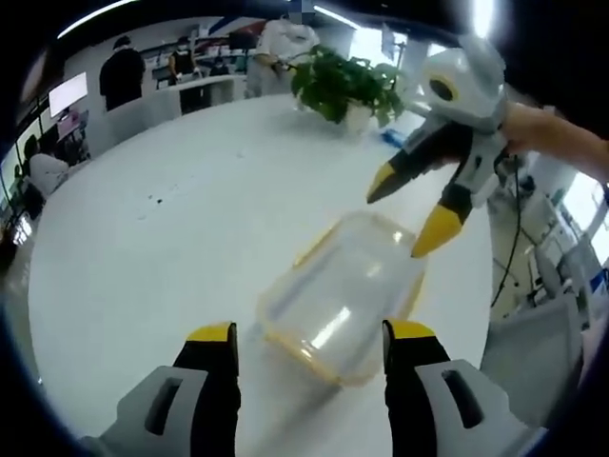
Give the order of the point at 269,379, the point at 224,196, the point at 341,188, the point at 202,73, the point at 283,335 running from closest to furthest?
1. the point at 269,379
2. the point at 283,335
3. the point at 224,196
4. the point at 341,188
5. the point at 202,73

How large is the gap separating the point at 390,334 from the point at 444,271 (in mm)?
250

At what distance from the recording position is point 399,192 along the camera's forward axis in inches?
15.97

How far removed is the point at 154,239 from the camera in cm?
24.1

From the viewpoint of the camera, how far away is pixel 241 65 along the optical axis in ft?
9.443

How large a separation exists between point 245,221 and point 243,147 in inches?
10.54

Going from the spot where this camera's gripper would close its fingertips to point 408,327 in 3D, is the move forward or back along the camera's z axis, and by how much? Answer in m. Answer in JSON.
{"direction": "back", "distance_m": 0.033}

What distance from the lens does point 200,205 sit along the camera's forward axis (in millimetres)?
303

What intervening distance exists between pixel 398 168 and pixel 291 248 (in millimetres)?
167

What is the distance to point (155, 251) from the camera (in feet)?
0.748

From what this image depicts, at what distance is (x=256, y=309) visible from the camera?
8.08 inches

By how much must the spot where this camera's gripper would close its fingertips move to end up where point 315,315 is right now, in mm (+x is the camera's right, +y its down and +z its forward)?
(8, 46, 87)

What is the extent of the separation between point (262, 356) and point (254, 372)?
0.020 meters

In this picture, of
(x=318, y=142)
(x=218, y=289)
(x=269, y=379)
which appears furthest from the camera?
(x=318, y=142)

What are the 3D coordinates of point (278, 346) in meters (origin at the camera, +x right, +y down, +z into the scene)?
(-0.033, 0.121, 0.181)

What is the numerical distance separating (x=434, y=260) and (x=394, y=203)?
0.142 m

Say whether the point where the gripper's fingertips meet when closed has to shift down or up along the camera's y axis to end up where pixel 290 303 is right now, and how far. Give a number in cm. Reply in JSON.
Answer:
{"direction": "down", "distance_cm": 3.4}

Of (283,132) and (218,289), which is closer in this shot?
(218,289)

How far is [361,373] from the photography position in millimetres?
168

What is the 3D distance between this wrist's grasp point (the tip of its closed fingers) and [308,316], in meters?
0.096

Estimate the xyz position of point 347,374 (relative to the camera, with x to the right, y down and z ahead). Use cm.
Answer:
(3.9, 15.1, 16.7)

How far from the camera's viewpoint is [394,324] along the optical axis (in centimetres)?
10.2

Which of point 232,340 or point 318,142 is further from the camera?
point 318,142

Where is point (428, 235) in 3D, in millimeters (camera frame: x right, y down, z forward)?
(94, 6, 141)

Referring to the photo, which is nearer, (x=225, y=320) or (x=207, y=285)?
(x=225, y=320)

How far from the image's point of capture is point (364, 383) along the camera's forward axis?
160 millimetres

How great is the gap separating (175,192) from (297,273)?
0.277m
